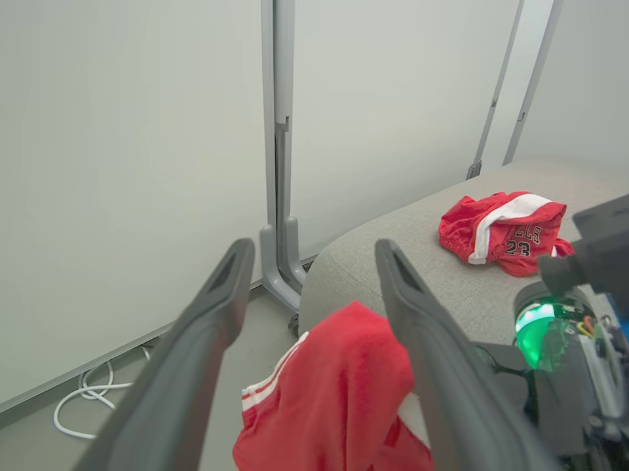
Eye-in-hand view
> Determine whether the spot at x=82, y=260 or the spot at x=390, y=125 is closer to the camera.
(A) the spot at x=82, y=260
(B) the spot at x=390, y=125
(A)
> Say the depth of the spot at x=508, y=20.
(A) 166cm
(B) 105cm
(B)
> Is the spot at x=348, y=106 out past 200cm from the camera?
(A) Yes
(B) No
(B)
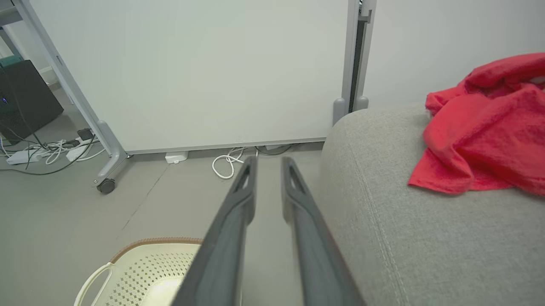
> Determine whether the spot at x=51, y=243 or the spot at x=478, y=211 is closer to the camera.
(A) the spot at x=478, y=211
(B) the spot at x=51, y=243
(A)
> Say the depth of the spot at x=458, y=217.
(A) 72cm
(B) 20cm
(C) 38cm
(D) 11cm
(B)
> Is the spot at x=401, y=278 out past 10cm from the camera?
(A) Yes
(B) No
(A)
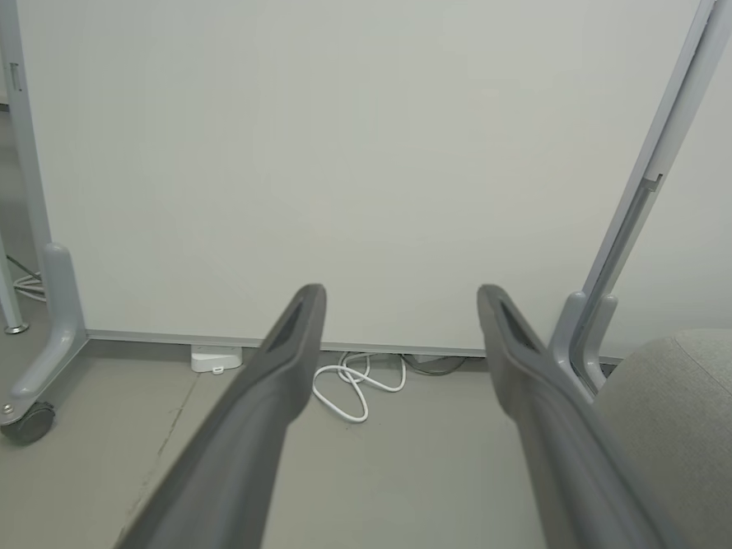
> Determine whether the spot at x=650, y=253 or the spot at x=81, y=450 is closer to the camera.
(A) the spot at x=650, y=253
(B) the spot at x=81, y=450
(B)
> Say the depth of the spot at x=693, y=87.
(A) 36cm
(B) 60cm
(B)
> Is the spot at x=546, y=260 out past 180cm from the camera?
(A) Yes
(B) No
(B)
